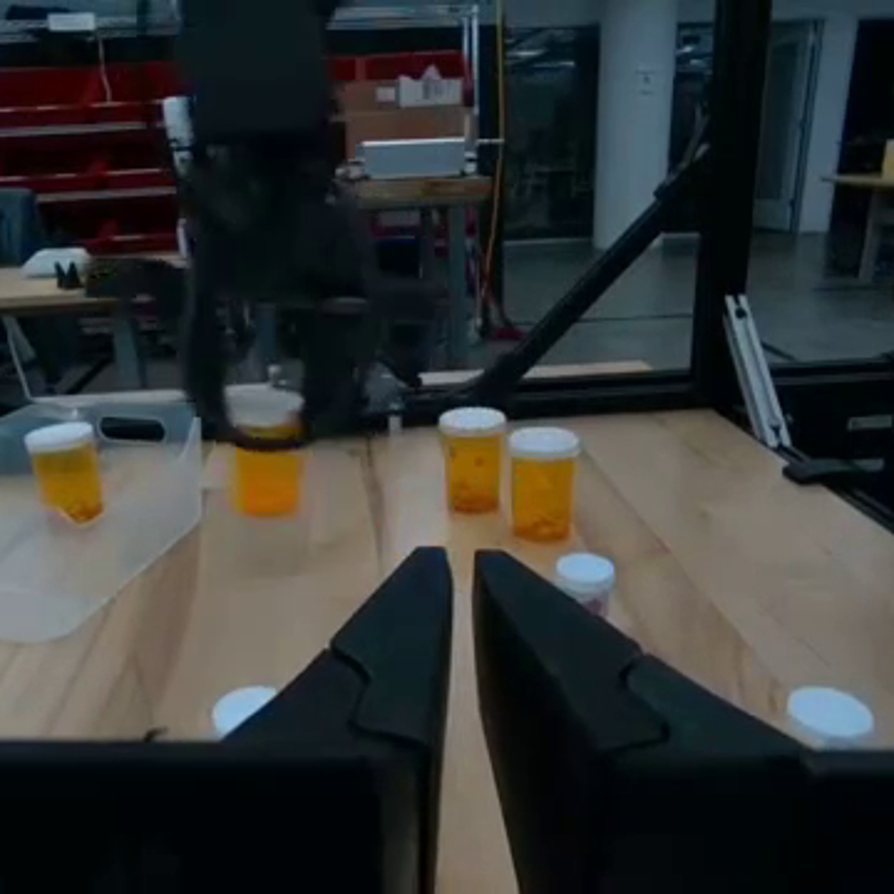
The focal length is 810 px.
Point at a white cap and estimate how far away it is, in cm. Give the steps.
Location: (833, 718)
Endpoints: (790, 717), (872, 717)
Span in pixels = 872 − 790 = 82 px
Real span ≈ 2.8 cm
Distance from the camera = focal length × real span ÷ span in pixels = 810 × 2.8 ÷ 82 = 27.7 cm
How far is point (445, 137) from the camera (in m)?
2.72
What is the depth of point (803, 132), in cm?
510.8
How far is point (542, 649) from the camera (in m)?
0.08
